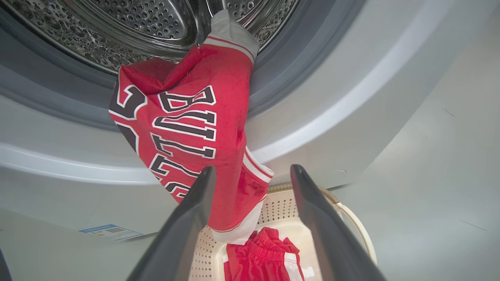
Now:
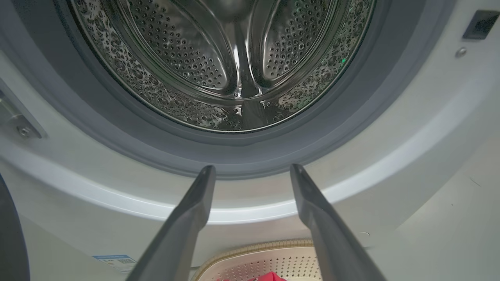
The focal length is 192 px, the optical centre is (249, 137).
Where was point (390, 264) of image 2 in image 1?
[364, 196]
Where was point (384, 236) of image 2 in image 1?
[357, 172]
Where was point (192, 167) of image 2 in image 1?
hidden
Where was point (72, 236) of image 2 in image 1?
[51, 215]
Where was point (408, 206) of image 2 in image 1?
[377, 141]
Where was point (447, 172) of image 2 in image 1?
[412, 103]
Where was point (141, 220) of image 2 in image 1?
[115, 188]
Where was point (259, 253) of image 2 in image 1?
hidden
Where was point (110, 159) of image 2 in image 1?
[59, 129]
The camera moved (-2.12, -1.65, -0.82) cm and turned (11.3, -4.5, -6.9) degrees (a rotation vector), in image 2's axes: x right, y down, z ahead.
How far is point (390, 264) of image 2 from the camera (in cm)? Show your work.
Same point in image 1: (364, 196)
Lens distortion: too large to triangulate
Depth: about 40.5 cm
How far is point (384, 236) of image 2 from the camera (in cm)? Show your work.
Same point in image 1: (357, 172)
Lens distortion: small
Without the rotation = (357, 172) rotated by (-11.3, 4.5, 6.9) degrees = (378, 232)
Shift in x = 378 - 384 = -6 px, too small to triangulate
Depth: about 38.4 cm
